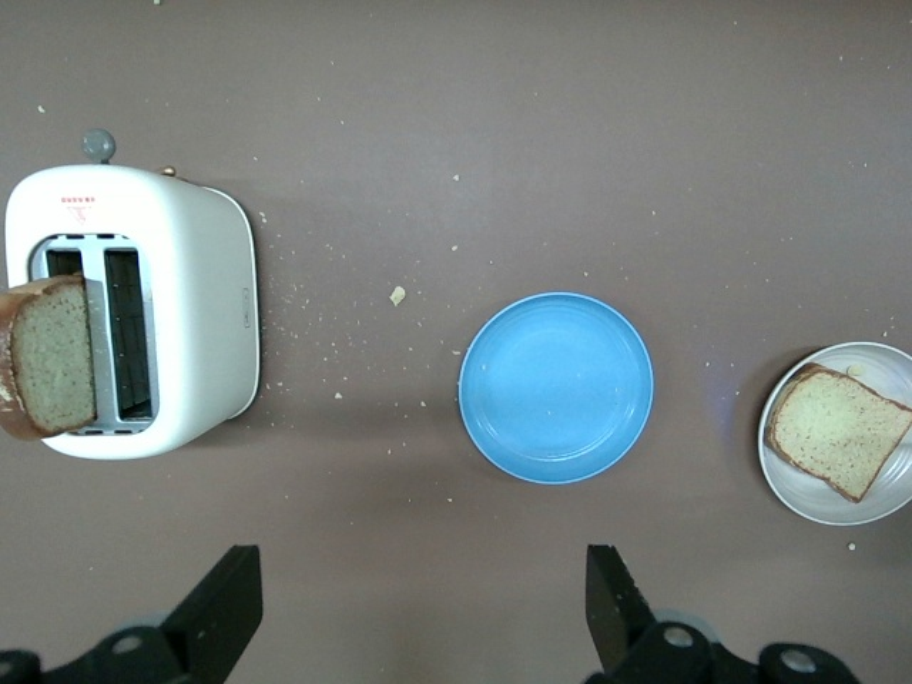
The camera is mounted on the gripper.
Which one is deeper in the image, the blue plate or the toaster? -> It's the blue plate.
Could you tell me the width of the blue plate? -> About 198mm across.
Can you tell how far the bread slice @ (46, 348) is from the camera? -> 365mm, roughly.
